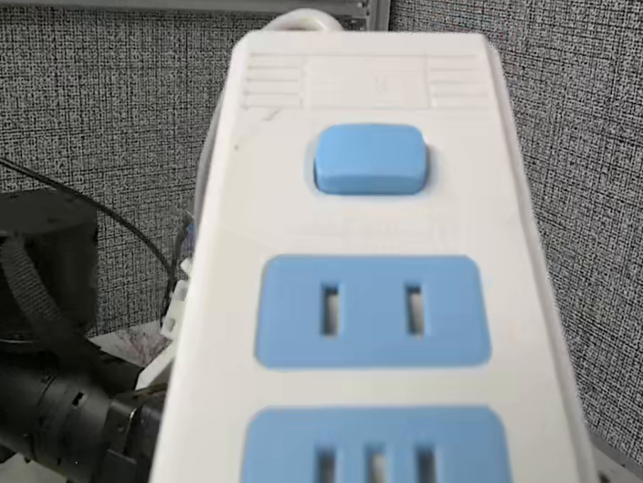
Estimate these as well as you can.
For a two-finger grasp, how wide is the blue button at pixel (373, 158), in millimetres? Answer: 12mm
From the image, estimate how long the blue button at pixel (373, 158) really is. I need it in millimetres. Answer: Looks like 20mm.
Give me the range from the camera to the blue button at pixel (373, 158). I need it in millimetres. Answer: I'd say 111mm.
